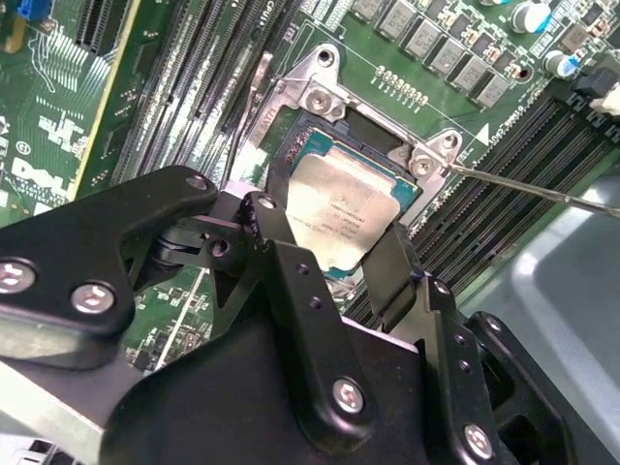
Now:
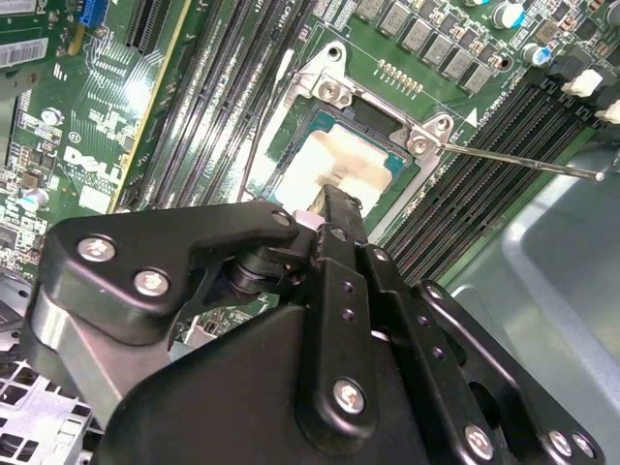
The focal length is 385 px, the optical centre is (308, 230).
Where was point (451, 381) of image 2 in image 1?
on the gripper
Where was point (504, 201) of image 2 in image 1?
[516, 228]
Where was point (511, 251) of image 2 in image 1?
[521, 283]
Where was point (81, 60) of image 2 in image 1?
[26, 59]
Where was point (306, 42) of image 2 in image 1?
[292, 43]
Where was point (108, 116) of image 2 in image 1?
[62, 125]
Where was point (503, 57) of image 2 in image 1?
[522, 66]
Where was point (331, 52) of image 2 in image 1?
[322, 56]
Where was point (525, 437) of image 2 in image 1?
on the gripper
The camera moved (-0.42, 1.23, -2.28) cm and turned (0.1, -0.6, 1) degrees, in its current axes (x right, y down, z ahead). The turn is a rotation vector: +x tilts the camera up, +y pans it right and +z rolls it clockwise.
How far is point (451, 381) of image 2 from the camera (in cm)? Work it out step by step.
In image 1: it moves with the camera, so can't triangulate
Depth ≈ 7.8 cm
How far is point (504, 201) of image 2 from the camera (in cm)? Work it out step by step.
In image 1: (516, 228)
Lens distortion: small
Without the rotation = (516, 228) rotated by (-0.1, 0.6, -1) degrees = (521, 225)
Disparity in y = 225 - 201 = 24 px
Pixels from centre = 225 - 230 = -5 px
Depth = (focal length · move down - pixels from centre · move ahead) / disparity = (385 · 1.23 - (-5) · (-2.28)) / 24 = (473.55 - 11.4) / 24 = 462.15 / 24 = 19.3 cm
